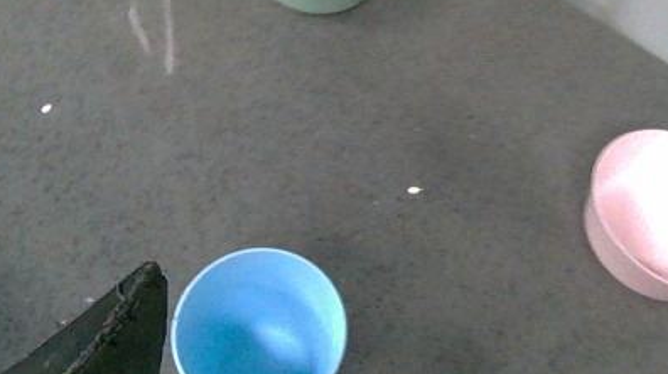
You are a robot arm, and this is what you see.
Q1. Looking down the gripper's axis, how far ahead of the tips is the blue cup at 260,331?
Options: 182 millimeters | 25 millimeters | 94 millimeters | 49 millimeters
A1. 182 millimeters

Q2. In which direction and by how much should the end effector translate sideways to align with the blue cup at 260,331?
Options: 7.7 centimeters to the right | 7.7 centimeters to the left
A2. 7.7 centimeters to the left

